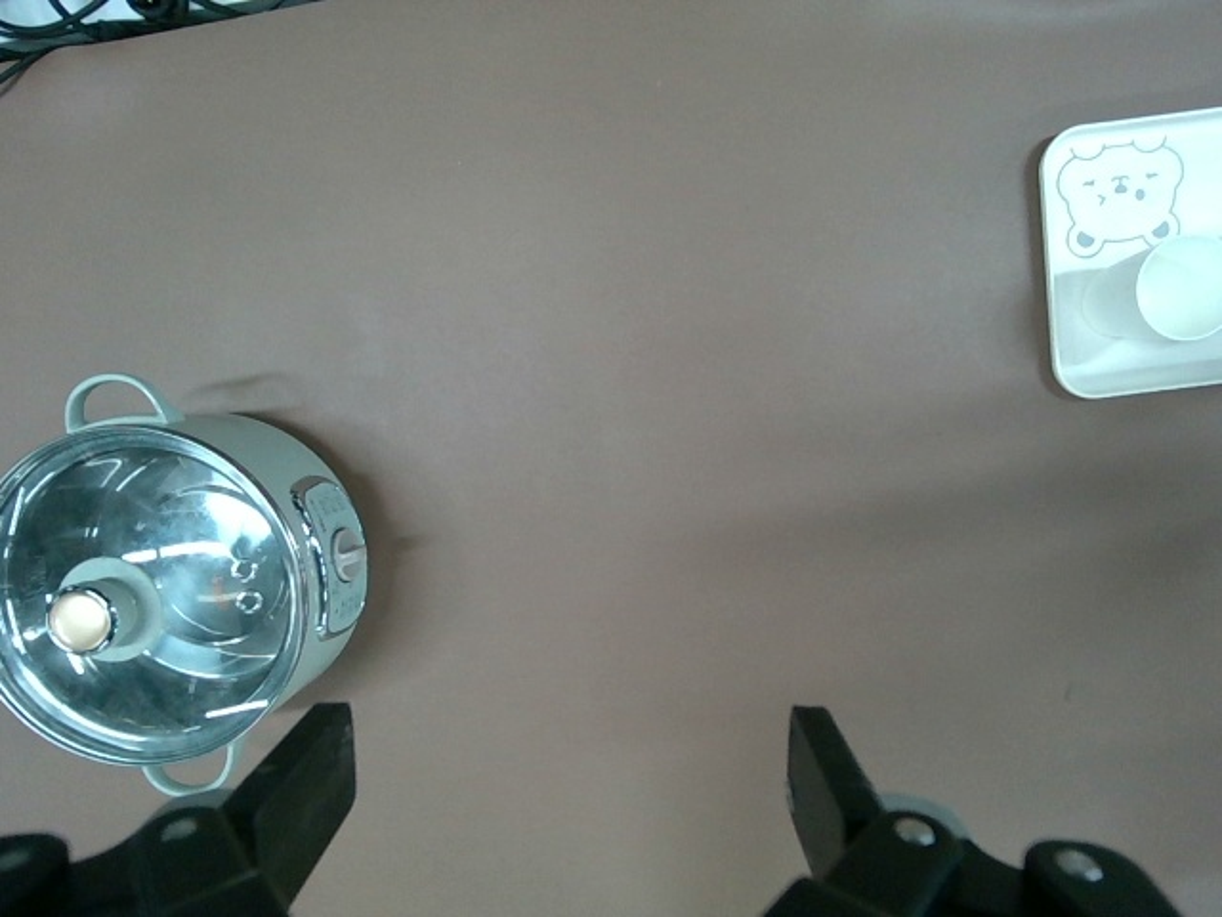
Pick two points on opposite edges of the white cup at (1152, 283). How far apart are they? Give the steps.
Physical span ≈ 6.5 cm
Endpoints: (1152, 249), (1152, 339)
Span in pixels = 339 - 249 = 90 px
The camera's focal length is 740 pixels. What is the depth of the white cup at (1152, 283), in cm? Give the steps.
Distance from the camera = focal length · physical span / span in pixels = 740 · 6.5 / 90 = 53.4 cm
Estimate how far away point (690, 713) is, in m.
0.651
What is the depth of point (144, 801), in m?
0.663
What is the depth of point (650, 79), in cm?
60.4
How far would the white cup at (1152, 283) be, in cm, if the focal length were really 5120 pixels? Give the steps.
Distance from the camera = focal length · physical span / span in pixels = 5120 · 6.5 / 90 = 369.8 cm
